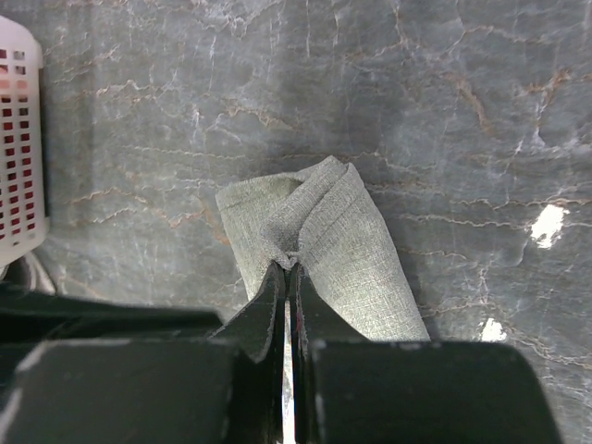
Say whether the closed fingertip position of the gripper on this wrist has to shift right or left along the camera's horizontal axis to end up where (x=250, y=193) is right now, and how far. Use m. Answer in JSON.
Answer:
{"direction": "left", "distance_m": 0.022}

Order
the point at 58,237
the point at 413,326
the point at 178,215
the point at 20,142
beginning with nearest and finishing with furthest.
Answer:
the point at 413,326 → the point at 178,215 → the point at 20,142 → the point at 58,237

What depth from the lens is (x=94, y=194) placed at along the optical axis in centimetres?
30.3

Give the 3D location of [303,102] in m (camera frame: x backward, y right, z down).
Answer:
(-0.190, 0.005, -0.063)

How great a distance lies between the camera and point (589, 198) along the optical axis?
0.461ft

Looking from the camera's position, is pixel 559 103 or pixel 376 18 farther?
pixel 376 18

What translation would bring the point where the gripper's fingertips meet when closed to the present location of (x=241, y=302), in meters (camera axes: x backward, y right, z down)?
(-0.099, -0.034, 0.033)

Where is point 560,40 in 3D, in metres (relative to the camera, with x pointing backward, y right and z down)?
(-0.134, 0.099, -0.068)

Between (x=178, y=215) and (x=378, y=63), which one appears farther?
(x=178, y=215)

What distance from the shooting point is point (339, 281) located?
0.572 feet

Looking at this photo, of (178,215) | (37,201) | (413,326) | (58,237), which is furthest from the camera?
(58,237)

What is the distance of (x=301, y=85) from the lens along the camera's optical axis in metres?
0.19

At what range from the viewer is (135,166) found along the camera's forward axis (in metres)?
0.27

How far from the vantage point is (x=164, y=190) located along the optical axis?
0.26m

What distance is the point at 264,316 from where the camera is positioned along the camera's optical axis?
9.2 centimetres

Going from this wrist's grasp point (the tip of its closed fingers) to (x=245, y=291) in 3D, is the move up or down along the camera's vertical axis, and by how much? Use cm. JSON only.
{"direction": "down", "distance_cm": 2.6}

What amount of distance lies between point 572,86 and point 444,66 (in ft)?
0.15

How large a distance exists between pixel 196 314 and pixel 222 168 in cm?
10.3

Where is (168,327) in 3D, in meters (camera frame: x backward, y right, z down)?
(-0.151, -0.052, 0.044)

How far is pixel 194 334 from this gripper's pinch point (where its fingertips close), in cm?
5.2

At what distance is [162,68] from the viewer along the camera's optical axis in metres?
0.23

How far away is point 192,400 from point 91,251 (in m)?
0.34

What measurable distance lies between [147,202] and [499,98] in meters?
0.23

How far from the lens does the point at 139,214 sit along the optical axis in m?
0.28

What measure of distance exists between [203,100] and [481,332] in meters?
0.20

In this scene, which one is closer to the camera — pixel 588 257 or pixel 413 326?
pixel 588 257

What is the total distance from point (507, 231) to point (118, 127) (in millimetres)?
261
